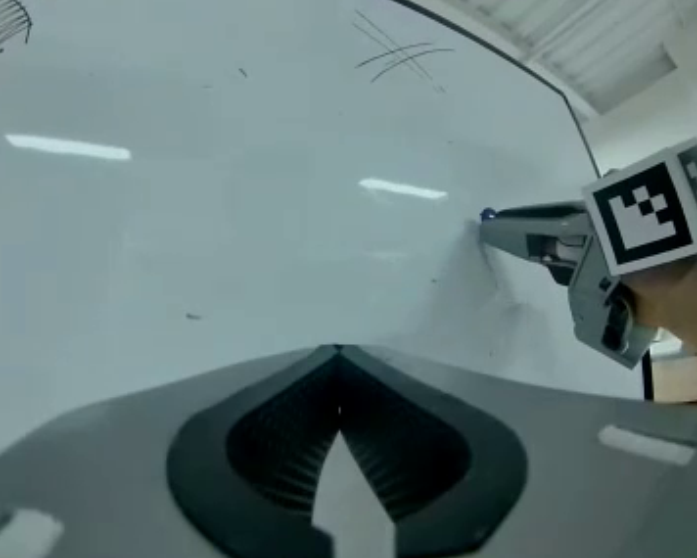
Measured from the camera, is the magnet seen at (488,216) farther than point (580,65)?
No
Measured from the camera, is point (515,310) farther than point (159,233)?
Yes
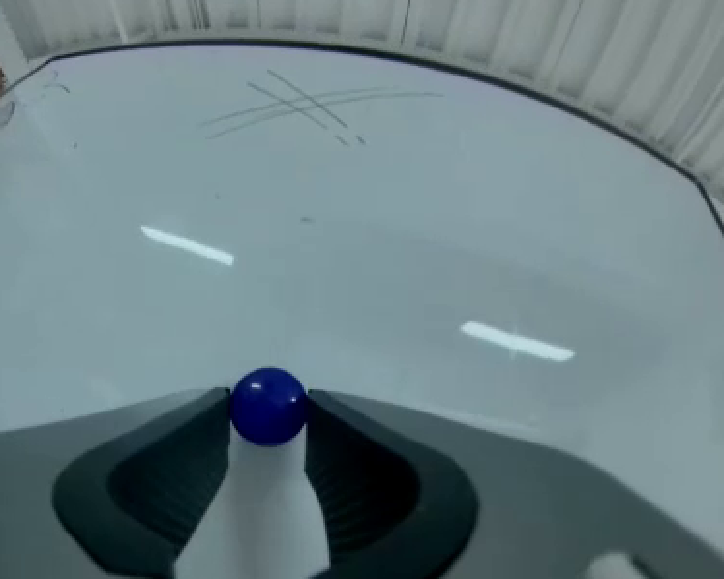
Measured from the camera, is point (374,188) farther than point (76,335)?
Yes
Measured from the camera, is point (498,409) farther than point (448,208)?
No
